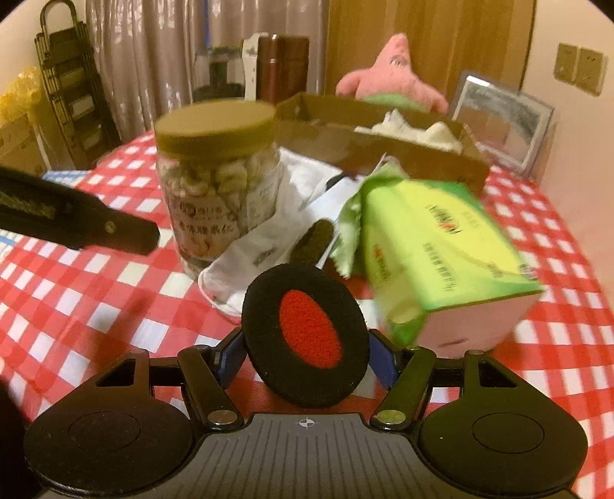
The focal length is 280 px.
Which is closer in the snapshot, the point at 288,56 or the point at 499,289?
the point at 499,289

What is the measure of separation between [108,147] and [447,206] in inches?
96.20

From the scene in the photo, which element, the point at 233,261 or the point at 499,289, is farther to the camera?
the point at 233,261

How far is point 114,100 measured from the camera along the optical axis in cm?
150.9

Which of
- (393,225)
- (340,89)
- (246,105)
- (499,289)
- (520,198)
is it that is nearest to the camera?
(499,289)

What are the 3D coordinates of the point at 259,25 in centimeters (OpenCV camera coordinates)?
(-24.2, -124.3, 108.4)

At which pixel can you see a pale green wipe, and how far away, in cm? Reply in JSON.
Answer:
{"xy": [351, 227], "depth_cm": 21.6}

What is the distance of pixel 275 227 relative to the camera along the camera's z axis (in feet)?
0.757

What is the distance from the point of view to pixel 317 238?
236 mm

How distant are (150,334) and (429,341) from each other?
0.658 feet

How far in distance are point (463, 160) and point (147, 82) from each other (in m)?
1.946

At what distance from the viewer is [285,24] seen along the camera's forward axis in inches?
43.47

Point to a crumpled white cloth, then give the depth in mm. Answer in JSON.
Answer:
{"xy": [265, 246], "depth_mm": 228}

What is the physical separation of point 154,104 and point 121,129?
0.439m

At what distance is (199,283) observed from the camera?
22.0 centimetres

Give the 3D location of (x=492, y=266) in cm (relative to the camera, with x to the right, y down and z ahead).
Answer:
(10.9, 0.0, 14.3)

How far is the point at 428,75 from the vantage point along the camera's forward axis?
20.91 inches

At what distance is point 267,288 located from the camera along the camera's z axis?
0.469ft

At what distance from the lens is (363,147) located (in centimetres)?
35.2
